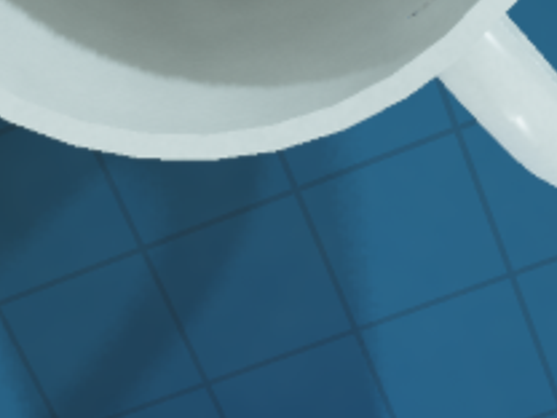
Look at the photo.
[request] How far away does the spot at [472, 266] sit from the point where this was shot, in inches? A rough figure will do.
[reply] 10
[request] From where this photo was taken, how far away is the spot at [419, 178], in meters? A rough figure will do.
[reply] 0.25
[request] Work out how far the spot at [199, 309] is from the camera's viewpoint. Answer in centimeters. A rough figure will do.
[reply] 26
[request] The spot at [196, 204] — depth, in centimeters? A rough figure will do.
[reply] 26
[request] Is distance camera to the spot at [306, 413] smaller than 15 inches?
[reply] Yep.
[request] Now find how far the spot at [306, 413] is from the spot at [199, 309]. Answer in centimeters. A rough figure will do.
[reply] 3
